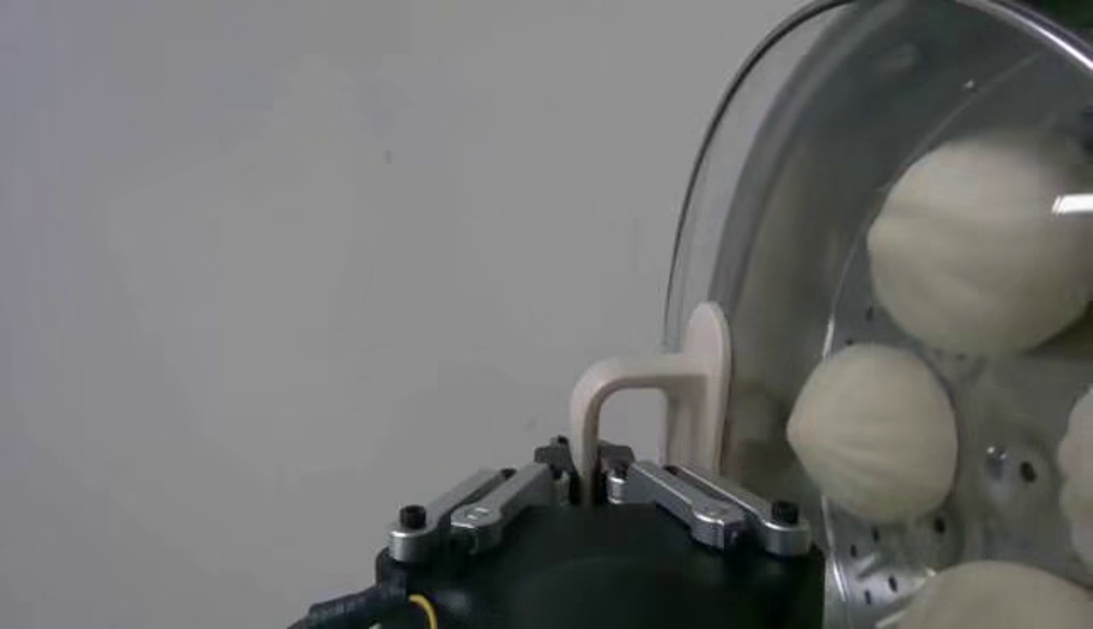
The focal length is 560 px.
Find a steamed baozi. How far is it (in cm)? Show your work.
Position in the image: (873, 433)
Edge pixels: (808, 474), (946, 397)
Apparent span = √((946 - 808)² + (474 - 397)²) = 158 px
Actual span ≈ 7.0 cm
Distance from the camera = focal length × actual span / apparent span = 560 × 7.0 / 158 = 24.8 cm
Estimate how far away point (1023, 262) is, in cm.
17.0
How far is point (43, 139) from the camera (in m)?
0.466
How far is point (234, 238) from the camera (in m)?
0.481
